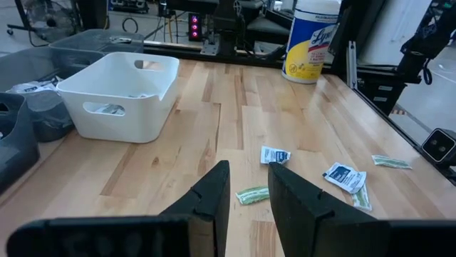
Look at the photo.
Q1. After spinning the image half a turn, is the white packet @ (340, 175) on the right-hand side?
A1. No

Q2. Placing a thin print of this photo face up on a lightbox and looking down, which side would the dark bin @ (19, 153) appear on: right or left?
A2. Left

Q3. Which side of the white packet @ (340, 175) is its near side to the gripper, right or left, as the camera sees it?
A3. Left

